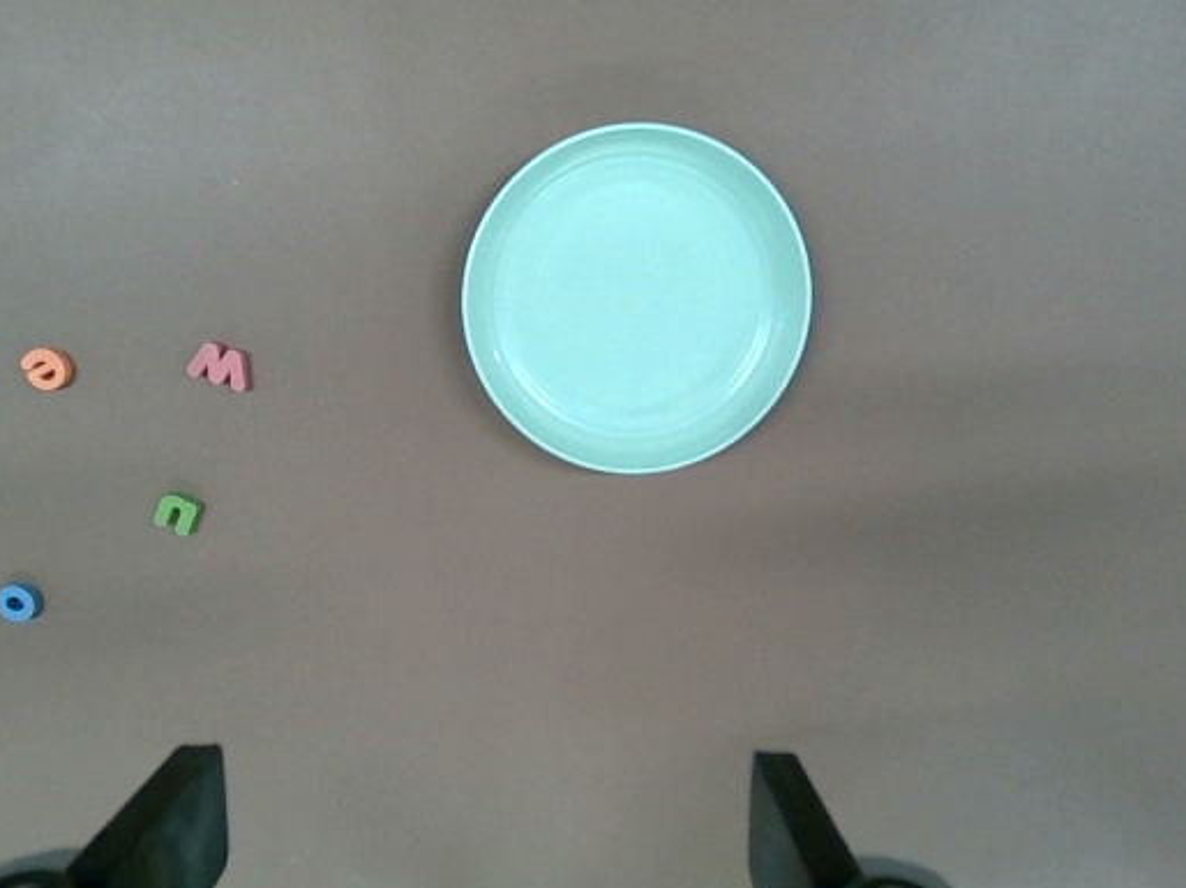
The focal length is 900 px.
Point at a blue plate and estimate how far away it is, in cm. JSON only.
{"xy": [637, 271], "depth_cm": 52.5}
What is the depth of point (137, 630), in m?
0.591
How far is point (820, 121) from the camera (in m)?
0.507
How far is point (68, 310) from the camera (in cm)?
53.6
